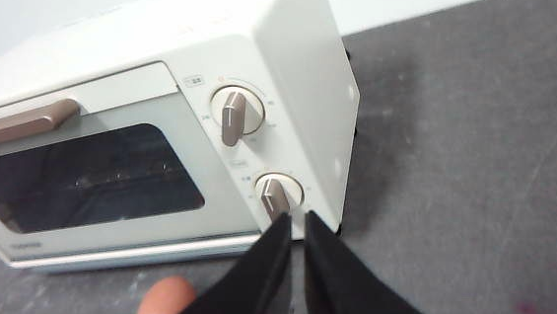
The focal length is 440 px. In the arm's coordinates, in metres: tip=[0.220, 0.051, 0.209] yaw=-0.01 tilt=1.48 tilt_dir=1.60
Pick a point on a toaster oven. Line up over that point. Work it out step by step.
Toaster oven: pixel (148, 131)
Going straight down, the gripper lands: below the image
Error right in the image ≈ -0.127 m
Error up in the image ≈ 0.186 m
Image right, in the arm's axes = (cos(yaw), sin(yaw)) = (cos(-0.01), sin(-0.01)) = (1.000, -0.010)
Image up, in the arm's axes = (-sin(yaw), cos(yaw)) = (0.010, 1.000)
Move = error right × image right + error up × image up = -0.127 × (1.000, -0.010) + 0.186 × (0.010, 1.000) = (-0.125, 0.187) m
New position = tip + move = (0.220, 0.051) + (-0.125, 0.187) = (0.095, 0.238) m
Length of the move = √((-0.125)² + 0.187²) = 0.225 m
Already lined up (within 0.02 m)? 0.225 ≥ 0.02, so no
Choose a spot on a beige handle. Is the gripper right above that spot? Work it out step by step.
Beige handle: pixel (45, 118)
Going straight down, the gripper lands: below the image
Error right in the image ≈ -0.172 m
Error up in the image ≈ 0.163 m
Image right, in the arm's axes = (cos(yaw), sin(yaw)) = (cos(-0.01), sin(-0.01)) = (1.000, -0.010)
Image up, in the arm's axes = (-sin(yaw), cos(yaw)) = (0.010, 1.000)
Move = error right × image right + error up × image up = -0.172 × (1.000, -0.010) + 0.163 × (0.010, 1.000) = (-0.170, 0.165) m
New position = tip + move = (0.220, 0.051) + (-0.170, 0.165) = (0.050, 0.216) m
Length of the move = √((-0.170)² + 0.165²) = 0.237 m
Lined up (within 0.02 m)? 0.237 ≥ 0.02, so no
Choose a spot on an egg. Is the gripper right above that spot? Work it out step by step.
Egg: pixel (166, 299)
Going straight down, the gripper lands: below the image
Error right in the image ≈ -0.164 m
Error up in the image ≈ 0.141 m
Image right, in the arm's axes = (cos(yaw), sin(yaw)) = (cos(-0.01), sin(-0.01)) = (1.000, -0.010)
Image up, in the arm's axes = (-sin(yaw), cos(yaw)) = (0.010, 1.000)
Move = error right × image right + error up × image up = -0.164 × (1.000, -0.010) + 0.141 × (0.010, 1.000) = (-0.163, 0.143) m
New position = tip + move = (0.220, 0.051) + (-0.163, 0.143) = (0.057, 0.194) m
Length of the move = √((-0.163)² + 0.143²) = 0.217 m
Lined up (within 0.02 m)? 0.217 ≥ 0.02, so no
